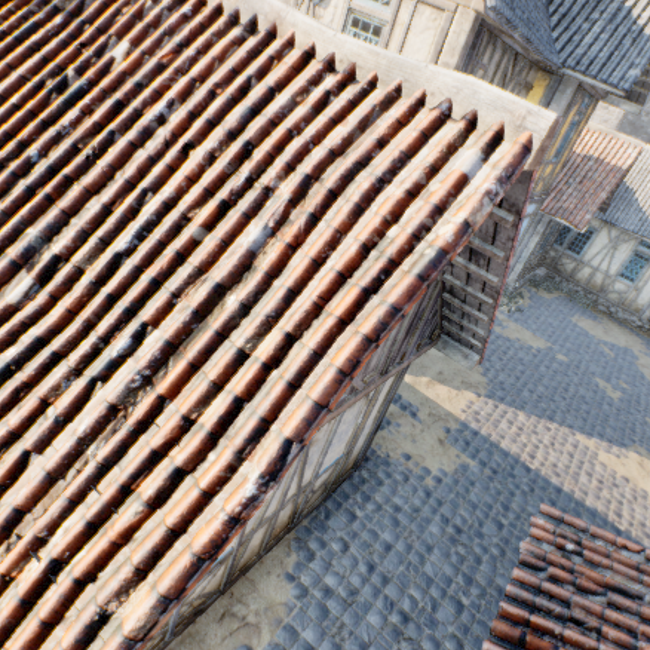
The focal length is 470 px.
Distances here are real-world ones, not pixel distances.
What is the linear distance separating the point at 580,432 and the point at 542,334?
205 inches

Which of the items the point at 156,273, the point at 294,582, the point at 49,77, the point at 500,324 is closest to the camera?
the point at 156,273

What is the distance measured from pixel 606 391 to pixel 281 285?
1435 centimetres

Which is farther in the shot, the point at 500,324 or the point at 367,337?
the point at 500,324

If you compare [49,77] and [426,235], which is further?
[49,77]

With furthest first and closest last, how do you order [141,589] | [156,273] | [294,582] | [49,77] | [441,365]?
[441,365]
[294,582]
[49,77]
[156,273]
[141,589]

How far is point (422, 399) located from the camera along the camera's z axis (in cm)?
1062

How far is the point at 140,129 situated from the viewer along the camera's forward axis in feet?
11.2

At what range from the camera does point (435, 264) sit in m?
2.56

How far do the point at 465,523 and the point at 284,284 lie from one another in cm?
691

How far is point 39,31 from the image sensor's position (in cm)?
418

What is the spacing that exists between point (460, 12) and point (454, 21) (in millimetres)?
145

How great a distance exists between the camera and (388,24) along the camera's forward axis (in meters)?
8.66

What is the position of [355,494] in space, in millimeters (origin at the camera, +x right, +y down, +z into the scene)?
(524, 2859, 7781)

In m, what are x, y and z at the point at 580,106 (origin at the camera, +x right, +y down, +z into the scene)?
(6.77, -5.74, 12.38)

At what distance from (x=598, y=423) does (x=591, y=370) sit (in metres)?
3.21

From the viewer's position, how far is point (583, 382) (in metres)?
13.9

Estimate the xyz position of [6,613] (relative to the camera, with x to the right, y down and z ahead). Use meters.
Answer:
(-1.50, 1.37, 2.29)

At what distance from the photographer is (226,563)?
5.44 metres

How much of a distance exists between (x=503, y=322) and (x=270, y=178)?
14.3 meters

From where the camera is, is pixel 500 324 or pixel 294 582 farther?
pixel 500 324

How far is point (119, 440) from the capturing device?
2525mm

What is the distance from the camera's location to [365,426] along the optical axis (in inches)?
285
